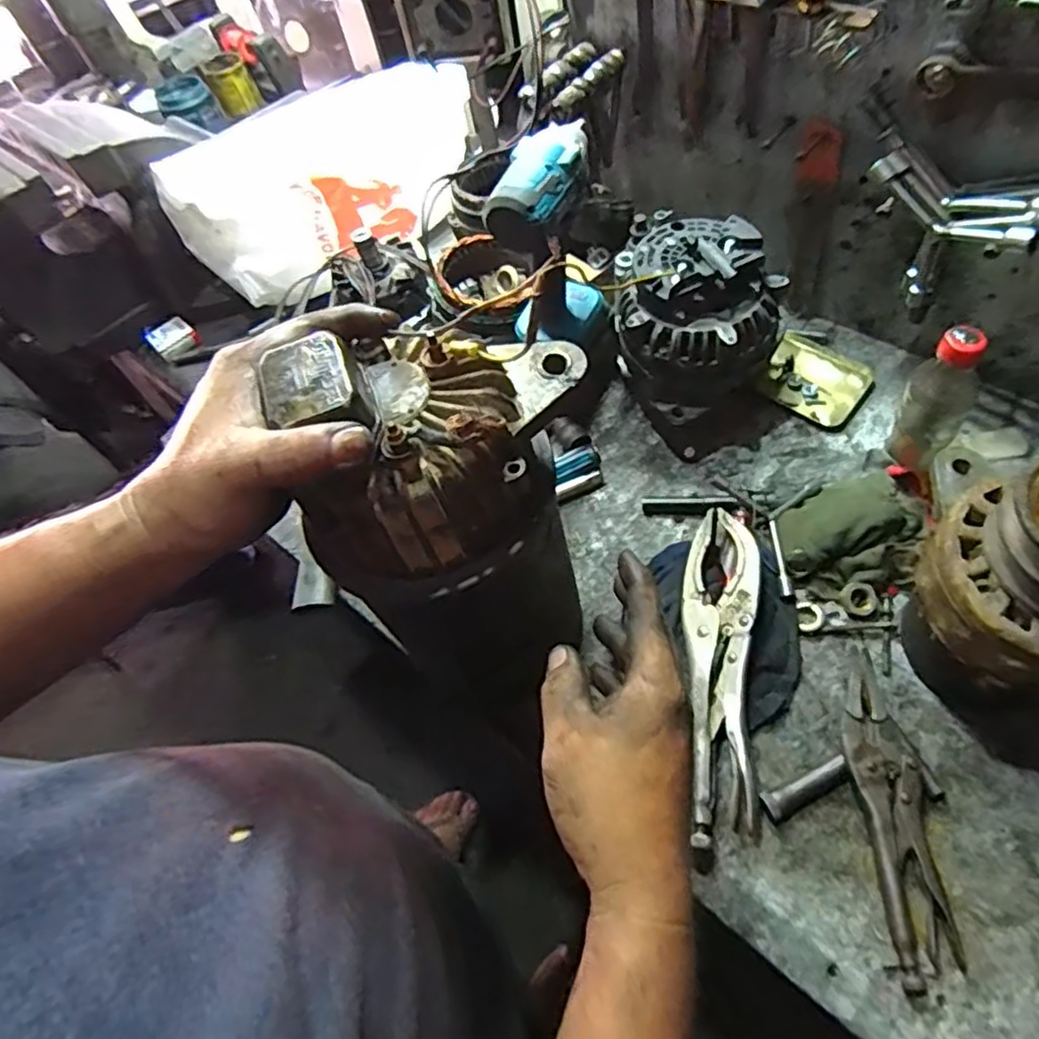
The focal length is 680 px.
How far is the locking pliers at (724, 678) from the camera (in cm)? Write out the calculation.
Opposite edges: (713, 508), (711, 854)
Physical size across the view ≈ 28.3 cm
Size in the image = √((713 − 711)² + (854 − 508)²) = 346 px
Depth = focal length × physical size / size in the image = 680 × 28.3 / 346 = 55.6 cm
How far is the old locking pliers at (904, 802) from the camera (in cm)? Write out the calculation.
Opposite edges: (855, 647), (939, 975)
Physical size across the view ≈ 24.6 cm
Size in the image = √((939 − 855)² + (975 − 647)²) = 339 px
Depth = focal length × physical size / size in the image = 680 × 24.6 / 339 = 49.3 cm
